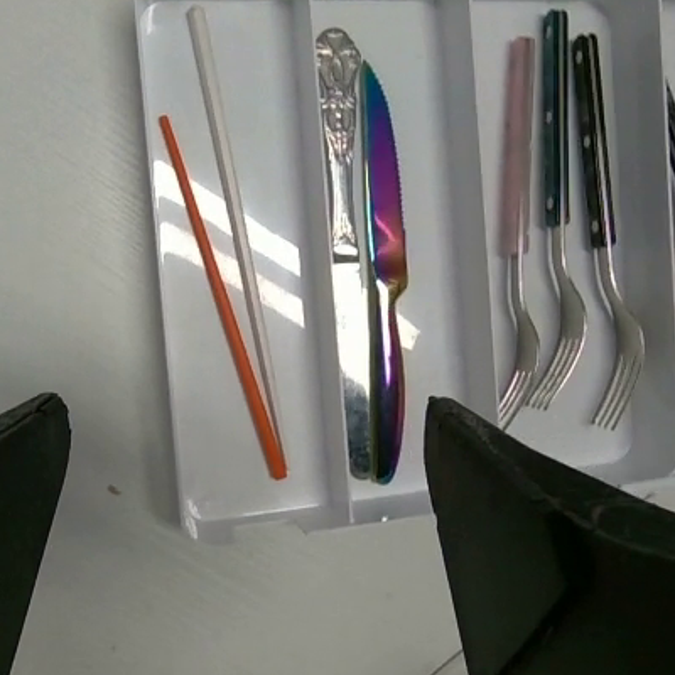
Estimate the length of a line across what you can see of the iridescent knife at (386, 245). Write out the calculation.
Actual size ≈ 20.2 cm
Edges: (382, 88), (392, 476)
Apparent size = √((392 - 382)² + (476 - 88)²) = 388 px
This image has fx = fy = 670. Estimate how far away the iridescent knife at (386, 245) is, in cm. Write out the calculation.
Distance from the camera = focal length · actual size / apparent size = 670 · 20.2 / 388 = 34.9 cm
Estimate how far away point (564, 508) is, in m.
0.083
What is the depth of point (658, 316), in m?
0.354
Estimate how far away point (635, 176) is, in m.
0.359
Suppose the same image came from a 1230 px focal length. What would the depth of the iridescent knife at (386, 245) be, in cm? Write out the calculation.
Distance from the camera = focal length · actual size / apparent size = 1230 · 20.2 / 388 = 64.0 cm
